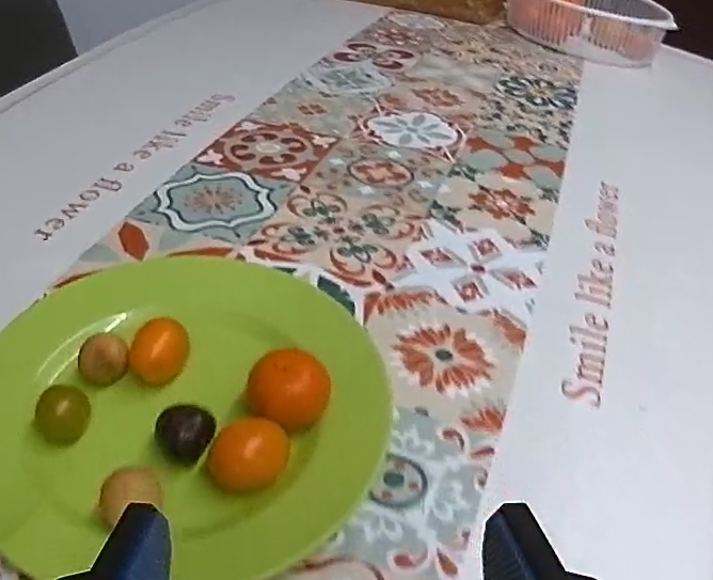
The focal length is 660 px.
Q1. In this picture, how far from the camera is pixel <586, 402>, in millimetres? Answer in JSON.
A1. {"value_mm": 345}

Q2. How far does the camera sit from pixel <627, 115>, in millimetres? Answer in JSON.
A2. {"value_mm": 679}

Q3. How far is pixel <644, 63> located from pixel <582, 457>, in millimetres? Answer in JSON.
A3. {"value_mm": 738}

